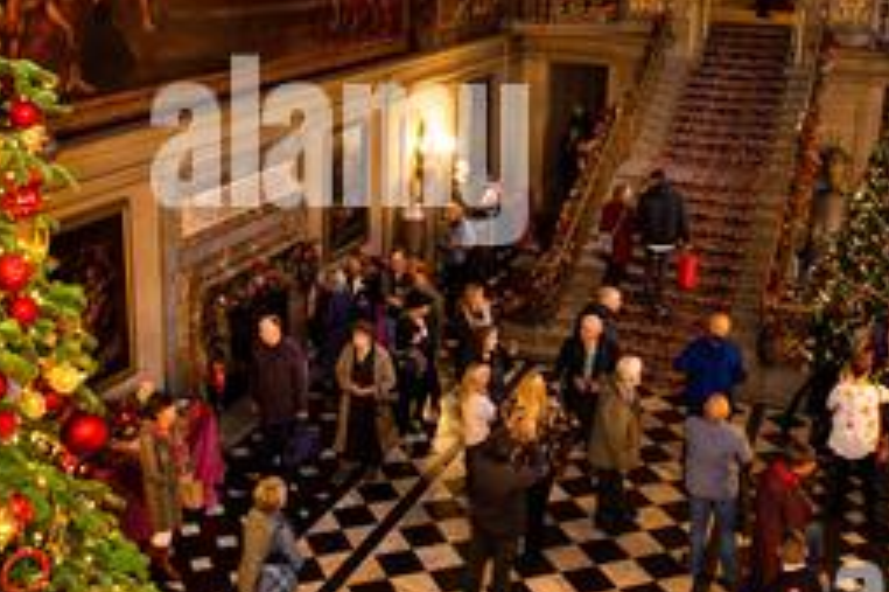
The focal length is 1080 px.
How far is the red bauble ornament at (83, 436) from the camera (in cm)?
415.2
